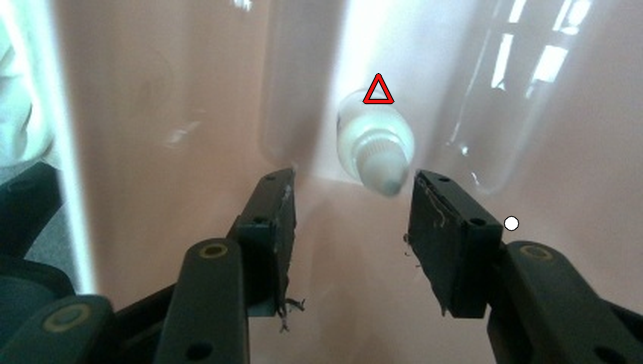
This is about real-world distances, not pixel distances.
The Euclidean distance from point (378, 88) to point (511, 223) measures 10.7 centimetres.
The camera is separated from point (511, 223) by 18.4 centimetres.
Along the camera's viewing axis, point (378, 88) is 16.5 centimetres out.
